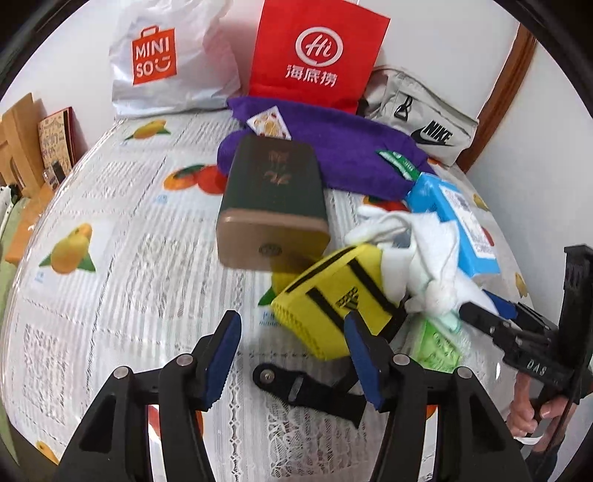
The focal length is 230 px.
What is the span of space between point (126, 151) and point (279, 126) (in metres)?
0.232

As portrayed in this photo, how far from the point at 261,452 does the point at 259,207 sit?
0.566ft

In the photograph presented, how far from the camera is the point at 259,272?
194 millimetres

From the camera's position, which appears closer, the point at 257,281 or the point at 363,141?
the point at 257,281

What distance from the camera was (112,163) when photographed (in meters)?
0.225

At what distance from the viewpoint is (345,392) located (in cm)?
15.1

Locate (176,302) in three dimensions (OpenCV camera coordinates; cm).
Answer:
(-9.2, 3.5, 16.0)

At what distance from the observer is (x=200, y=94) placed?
0.292 meters

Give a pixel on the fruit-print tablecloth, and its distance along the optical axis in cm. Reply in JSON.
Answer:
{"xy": [111, 282], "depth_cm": 15.1}

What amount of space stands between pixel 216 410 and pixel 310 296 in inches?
4.26

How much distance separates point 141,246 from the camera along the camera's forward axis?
17.7 centimetres

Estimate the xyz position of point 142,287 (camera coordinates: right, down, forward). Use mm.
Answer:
(-124, 25, 157)

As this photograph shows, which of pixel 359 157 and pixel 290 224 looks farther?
pixel 359 157

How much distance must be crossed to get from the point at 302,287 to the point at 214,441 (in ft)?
0.431

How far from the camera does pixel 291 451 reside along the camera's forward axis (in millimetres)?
118

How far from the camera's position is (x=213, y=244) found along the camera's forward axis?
0.645 feet

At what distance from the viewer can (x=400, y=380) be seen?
0.213 feet

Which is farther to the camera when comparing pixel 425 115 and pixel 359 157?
pixel 425 115
